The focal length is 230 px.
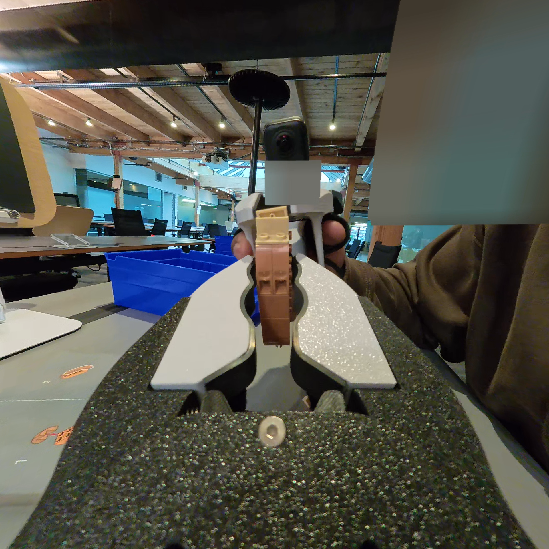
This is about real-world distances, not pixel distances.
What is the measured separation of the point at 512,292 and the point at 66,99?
6725 millimetres

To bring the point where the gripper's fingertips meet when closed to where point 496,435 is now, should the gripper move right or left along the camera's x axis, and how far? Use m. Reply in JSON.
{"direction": "right", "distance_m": 0.222}

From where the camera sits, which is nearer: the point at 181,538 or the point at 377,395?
the point at 181,538

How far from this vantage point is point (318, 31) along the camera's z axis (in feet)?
5.963

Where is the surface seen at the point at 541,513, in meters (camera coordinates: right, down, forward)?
(0.190, 0.170, 0.164)

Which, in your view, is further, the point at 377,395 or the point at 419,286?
the point at 419,286

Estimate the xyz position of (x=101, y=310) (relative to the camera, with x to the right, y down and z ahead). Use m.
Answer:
(-0.324, 0.067, 0.430)

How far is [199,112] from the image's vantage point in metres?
4.975

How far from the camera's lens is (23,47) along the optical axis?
101.39 inches

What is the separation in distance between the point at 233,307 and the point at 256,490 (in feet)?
0.184

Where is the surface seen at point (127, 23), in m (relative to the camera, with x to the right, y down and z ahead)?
(-1.389, -2.362, 2.171)

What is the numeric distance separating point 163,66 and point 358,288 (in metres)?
4.833

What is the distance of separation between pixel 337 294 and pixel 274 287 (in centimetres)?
3.3

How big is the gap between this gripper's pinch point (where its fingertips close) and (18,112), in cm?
54.3

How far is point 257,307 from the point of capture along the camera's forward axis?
42.4 cm

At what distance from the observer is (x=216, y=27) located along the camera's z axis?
2001 mm

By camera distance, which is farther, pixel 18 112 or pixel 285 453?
pixel 18 112

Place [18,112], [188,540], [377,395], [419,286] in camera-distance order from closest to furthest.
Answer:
[188,540]
[377,395]
[419,286]
[18,112]

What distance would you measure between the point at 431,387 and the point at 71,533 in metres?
0.080

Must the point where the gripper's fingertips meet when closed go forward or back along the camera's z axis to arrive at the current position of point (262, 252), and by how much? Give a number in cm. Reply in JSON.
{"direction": "back", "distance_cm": 3.4}

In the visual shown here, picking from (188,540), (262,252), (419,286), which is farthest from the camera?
(419,286)

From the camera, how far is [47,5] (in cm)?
229.4

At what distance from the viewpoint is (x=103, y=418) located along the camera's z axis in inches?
2.20

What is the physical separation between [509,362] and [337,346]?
0.271 meters

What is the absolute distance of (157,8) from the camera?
2047 mm

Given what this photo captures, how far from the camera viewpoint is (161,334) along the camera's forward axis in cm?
7.8

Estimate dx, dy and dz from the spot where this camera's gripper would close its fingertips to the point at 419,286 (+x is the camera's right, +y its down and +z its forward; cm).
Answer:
(21.6, 2.7, 19.7)
